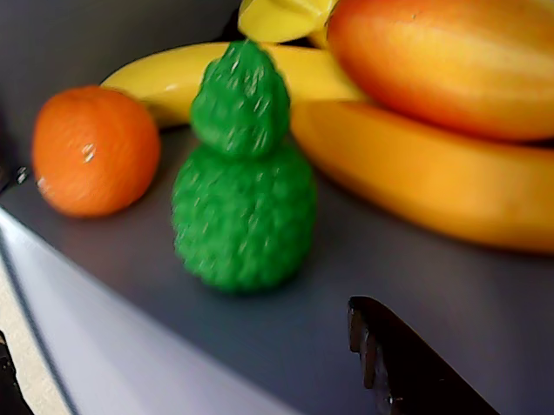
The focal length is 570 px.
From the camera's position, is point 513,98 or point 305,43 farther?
point 305,43

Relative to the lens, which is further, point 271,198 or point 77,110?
point 77,110

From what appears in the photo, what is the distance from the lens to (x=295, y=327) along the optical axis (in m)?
0.157

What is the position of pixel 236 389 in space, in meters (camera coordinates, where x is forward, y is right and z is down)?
(0.146, -0.011, 0.047)

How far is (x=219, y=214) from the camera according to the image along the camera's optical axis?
149mm

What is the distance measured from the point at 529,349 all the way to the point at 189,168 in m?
0.102

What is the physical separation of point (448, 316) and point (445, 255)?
27 millimetres

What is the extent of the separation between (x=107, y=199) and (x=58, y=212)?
33 millimetres

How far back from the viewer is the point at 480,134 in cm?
16.8

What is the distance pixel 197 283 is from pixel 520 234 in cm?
9.8

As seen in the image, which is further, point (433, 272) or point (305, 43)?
point (305, 43)

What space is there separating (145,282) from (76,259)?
34 millimetres

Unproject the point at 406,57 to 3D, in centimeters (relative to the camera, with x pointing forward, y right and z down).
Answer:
(16.9, 3.9, -4.5)

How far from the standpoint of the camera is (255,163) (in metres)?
0.147

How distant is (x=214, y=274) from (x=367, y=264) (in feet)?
0.160

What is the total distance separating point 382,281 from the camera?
169mm

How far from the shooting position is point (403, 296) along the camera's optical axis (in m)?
0.163

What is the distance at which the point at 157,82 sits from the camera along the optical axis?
0.871 feet

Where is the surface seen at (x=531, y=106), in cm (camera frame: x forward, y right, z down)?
(15.4, 7.2, -2.8)

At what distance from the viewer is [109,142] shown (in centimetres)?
20.2

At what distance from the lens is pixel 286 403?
0.136 m
